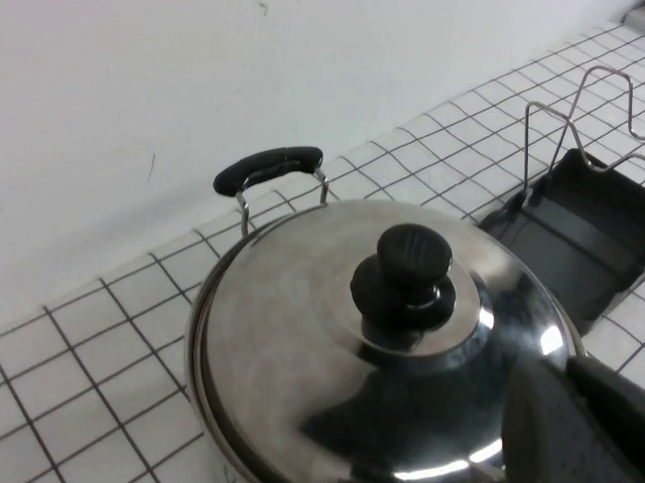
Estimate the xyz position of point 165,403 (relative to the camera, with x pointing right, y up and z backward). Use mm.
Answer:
(-120, -121, -480)

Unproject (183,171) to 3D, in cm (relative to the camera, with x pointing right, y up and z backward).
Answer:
(-12.4, 7.2, -56.3)

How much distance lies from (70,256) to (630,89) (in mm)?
797

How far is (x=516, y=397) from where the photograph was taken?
0.106m

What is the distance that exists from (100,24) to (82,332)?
254 mm

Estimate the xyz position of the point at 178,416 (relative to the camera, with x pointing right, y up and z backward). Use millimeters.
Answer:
(-108, -130, -473)

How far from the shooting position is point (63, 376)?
490mm

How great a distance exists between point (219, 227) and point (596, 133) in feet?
1.751

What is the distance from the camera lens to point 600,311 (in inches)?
23.16

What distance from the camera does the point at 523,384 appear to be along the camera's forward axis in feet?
0.335

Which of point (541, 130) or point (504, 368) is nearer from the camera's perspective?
point (504, 368)

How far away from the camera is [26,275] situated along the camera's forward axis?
1.671 feet

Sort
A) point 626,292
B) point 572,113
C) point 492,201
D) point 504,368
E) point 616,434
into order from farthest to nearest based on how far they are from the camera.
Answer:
1. point 572,113
2. point 492,201
3. point 626,292
4. point 504,368
5. point 616,434

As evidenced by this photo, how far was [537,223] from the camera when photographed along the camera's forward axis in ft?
2.242

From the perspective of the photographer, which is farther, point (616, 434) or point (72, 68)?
point (72, 68)

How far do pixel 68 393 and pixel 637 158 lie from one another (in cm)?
70.9

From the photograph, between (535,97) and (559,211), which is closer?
(559,211)

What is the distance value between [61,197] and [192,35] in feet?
0.541

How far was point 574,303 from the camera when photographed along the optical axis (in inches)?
23.40

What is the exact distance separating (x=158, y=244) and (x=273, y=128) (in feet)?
0.532

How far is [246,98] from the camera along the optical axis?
0.557 m

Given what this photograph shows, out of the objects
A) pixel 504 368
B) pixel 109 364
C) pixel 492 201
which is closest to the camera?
pixel 504 368

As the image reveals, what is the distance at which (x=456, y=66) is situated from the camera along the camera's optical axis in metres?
0.788
